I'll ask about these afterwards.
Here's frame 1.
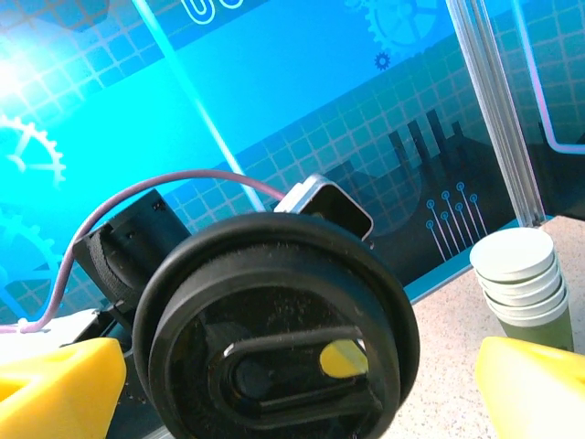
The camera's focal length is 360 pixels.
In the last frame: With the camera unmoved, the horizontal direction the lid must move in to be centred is left.
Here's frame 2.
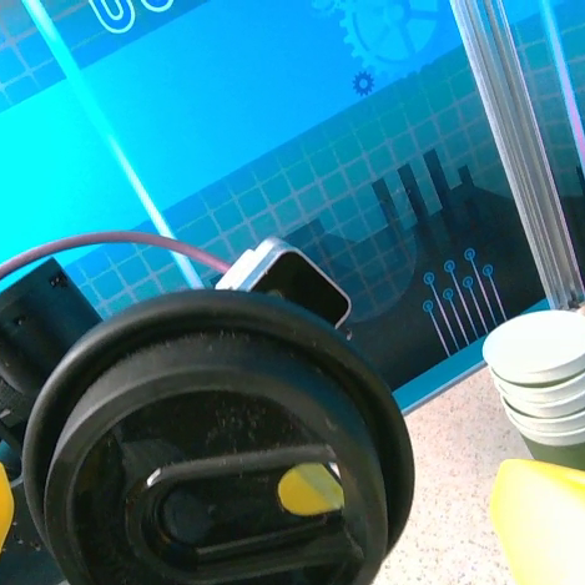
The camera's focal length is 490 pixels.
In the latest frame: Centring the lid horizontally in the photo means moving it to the left.
